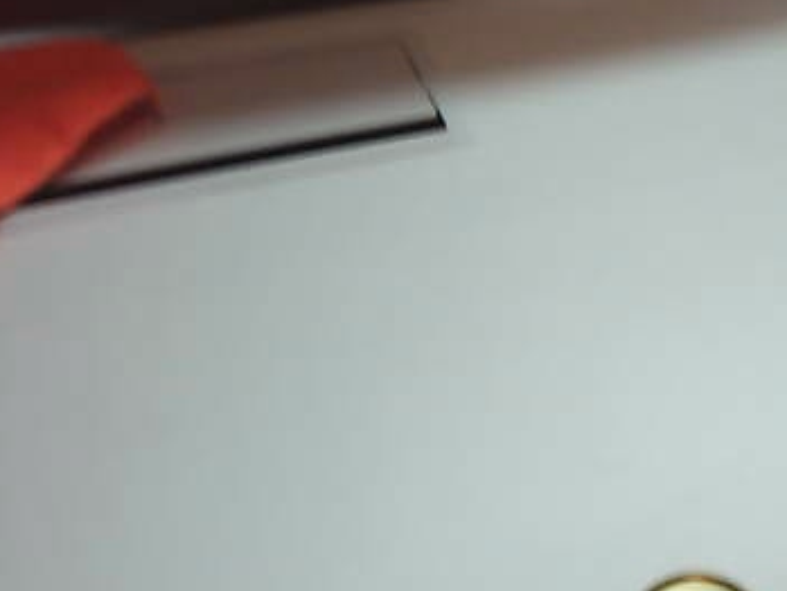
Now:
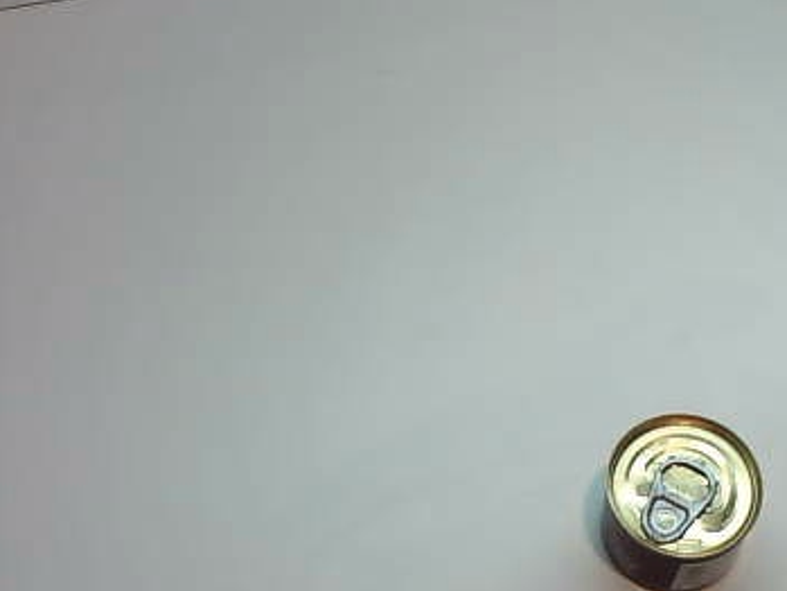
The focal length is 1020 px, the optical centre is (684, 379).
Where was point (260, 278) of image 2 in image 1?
[300, 456]
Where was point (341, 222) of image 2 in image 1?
[375, 400]
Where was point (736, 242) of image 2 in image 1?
[741, 406]
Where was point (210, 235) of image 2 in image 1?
[255, 417]
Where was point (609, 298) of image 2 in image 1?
[624, 463]
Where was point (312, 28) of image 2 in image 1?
[351, 225]
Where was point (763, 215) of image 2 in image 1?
[766, 380]
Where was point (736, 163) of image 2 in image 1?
[739, 333]
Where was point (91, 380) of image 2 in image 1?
[142, 557]
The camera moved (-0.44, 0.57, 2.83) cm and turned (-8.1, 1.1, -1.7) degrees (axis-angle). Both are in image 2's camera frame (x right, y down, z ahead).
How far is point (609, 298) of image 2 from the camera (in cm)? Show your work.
Same point in image 1: (624, 463)
Lens distortion: small
With the camera's turn undone = (624, 463) rotated by (8.1, -1.1, 1.7) degrees = (604, 316)
Parallax in y = 316 - 298 = 18 px
Pixels from centre = 316 - 379 = -63 px
Depth = (focal length · move down - pixels from centre · move ahead) / parallax = (1020 · 0.57 - (-63) · 2.83) / 18 = (581.4 - (-178.29)) / 18 = 759.69 / 18 = 42.2 cm
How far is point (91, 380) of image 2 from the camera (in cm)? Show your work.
Same point in image 1: (142, 557)
Lens distortion: small
With the camera's turn undone = (142, 557) rotated by (8.1, -1.1, 1.7) degrees = (121, 396)
Parallax in x = 121 - 91 = 30 px
Pixels from centre = 121 - 684 = -563 px
Depth = (focal length · move right - pixels from centre · move ahead) / parallax = (1020 · (-0.44) - (-563) · 2.83) / 30 = (-448.8 - (-1593.29)) / 30 = 1144.49 / 30 = 38.1 cm
